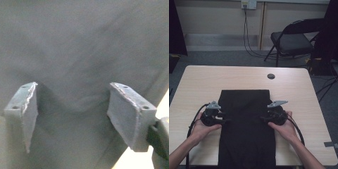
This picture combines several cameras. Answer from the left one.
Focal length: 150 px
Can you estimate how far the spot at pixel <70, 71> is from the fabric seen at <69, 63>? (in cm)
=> The distance from the fabric seen at <69, 63> to the spot at pixel <70, 71> is 0.9 cm.
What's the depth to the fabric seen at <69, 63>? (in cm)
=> The estimated depth of the fabric seen at <69, 63> from the camera is 15.8 cm.
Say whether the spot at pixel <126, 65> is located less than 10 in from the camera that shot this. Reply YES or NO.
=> YES.
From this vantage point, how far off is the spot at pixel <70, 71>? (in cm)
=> Looking through the camera, the spot at pixel <70, 71> is about 15.6 cm away.
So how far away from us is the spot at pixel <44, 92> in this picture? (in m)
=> The spot at pixel <44, 92> sits 0.147 m from the camera.
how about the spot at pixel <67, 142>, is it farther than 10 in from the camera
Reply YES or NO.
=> NO.
